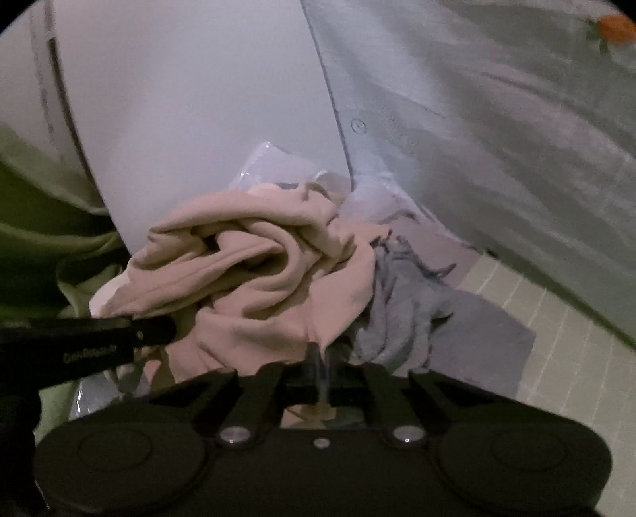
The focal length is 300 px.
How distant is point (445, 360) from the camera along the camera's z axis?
0.871ft

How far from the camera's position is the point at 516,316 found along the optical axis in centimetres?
29.8

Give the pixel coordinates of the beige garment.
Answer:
(258, 278)

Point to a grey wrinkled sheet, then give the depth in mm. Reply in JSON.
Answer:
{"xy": [497, 139], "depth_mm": 272}

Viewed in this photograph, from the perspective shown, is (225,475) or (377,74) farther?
(377,74)

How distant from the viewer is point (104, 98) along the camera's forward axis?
272 mm

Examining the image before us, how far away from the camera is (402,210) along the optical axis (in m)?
0.497

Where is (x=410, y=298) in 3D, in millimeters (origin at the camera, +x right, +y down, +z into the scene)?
(68, 17, 239)

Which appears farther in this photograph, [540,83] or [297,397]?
[540,83]

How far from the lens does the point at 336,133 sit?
0.538 meters

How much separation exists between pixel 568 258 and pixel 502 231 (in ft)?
0.333

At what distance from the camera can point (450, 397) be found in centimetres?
7.4

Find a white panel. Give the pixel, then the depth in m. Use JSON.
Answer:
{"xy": [199, 119], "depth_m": 0.385}

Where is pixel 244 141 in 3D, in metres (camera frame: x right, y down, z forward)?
(-0.138, -0.225, 0.443)

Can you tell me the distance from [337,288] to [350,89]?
0.411 m

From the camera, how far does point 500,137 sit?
26.6cm

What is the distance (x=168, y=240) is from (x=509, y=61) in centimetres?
35.9

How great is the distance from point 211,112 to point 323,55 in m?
0.233

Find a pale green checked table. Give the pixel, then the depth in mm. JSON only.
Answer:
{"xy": [565, 338], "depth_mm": 257}

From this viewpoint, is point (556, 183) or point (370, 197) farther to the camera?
point (370, 197)

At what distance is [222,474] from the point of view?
0.043 meters
